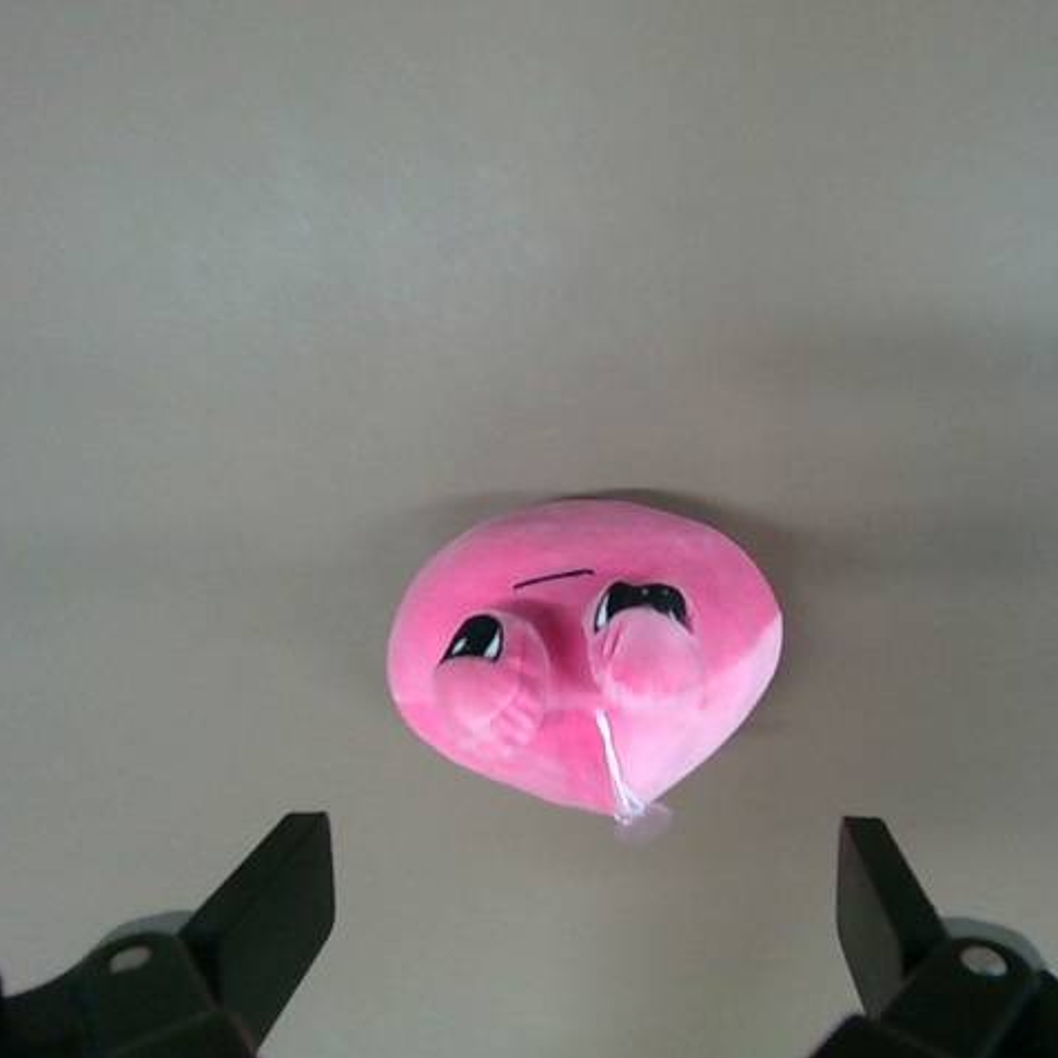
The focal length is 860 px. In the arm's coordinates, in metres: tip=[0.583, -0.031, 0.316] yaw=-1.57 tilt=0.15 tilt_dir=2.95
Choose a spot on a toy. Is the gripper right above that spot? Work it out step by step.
Toy: at (604, 644)
Spot straight below the gripper: (622, 610)
Gap right in the picture ≈ -0.007 m
Gap up in the picture ≈ -0.011 m
Picture right, in the arm's axes = (cos(yaw), sin(yaw)) = (cos(-1.57), sin(-1.57)) = (0.001, -1.000)
Picture up, in the arm's axes = (-sin(yaw), cos(yaw)) = (1.000, 0.001)
Move = gap right * picture right + gap up * picture up = -0.007 * (0.001, -1.000) + (-0.011) * (1.000, 0.001) = (-0.011, 0.007) m
Goal = tip + move = (0.583, -0.031) + (-0.011, 0.007) = (0.572, -0.024) m
Length of the move = sqrt((-0.011)^2 + 0.007^2) = 0.013 m
Lined up (within 0.02 m)? 0.013 < 0.02, so yes
